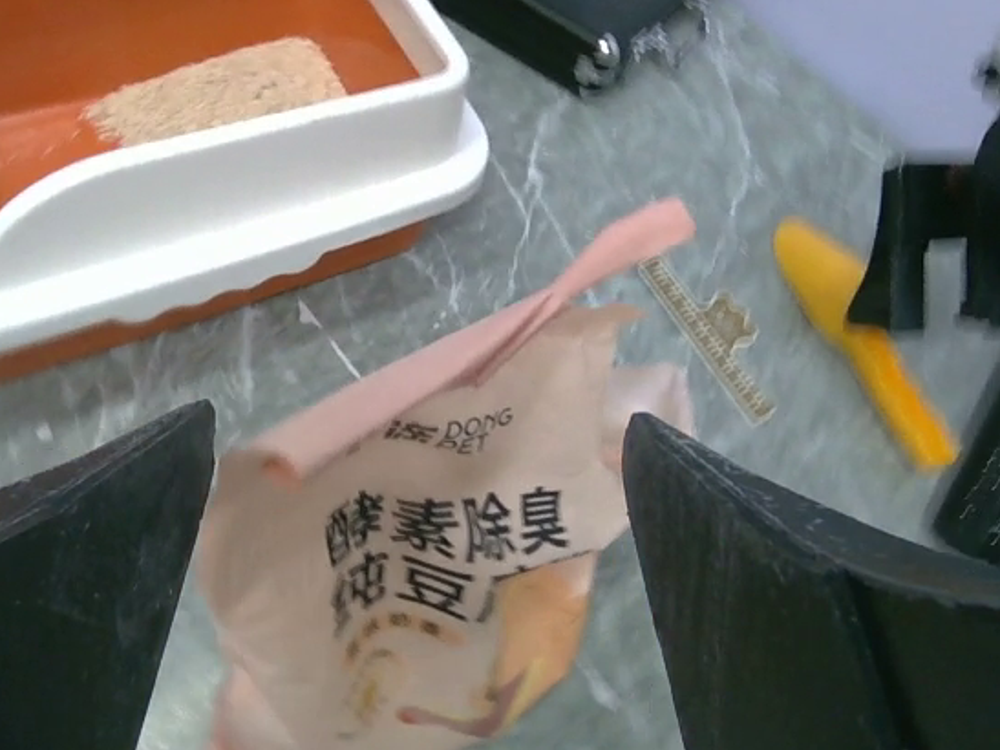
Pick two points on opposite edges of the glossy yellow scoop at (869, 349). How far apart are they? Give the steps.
Real size ~ 22.6 cm
Edge pixels: (794, 219), (936, 466)
Apparent size = sqrt((936 - 794)**2 + (466 - 219)**2) = 285 px
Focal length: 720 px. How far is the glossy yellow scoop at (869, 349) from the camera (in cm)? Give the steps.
Depth = focal length * real size / apparent size = 720 * 22.6 / 285 = 57.1 cm
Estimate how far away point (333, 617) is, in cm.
24.1
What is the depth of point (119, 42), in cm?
52.8
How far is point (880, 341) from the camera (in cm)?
54.1
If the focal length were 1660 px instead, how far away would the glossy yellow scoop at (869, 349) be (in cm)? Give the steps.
Depth = focal length * real size / apparent size = 1660 * 22.6 / 285 = 131.6 cm
